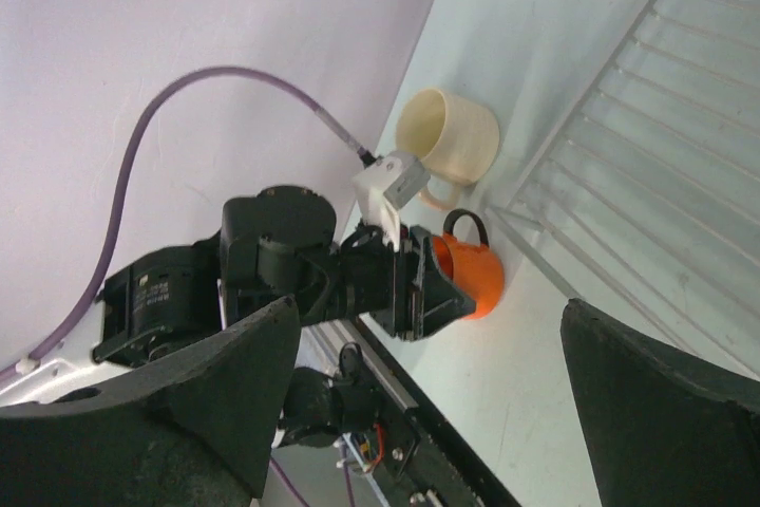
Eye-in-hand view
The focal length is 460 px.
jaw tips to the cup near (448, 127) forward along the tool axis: 328 mm
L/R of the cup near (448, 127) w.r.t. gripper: right
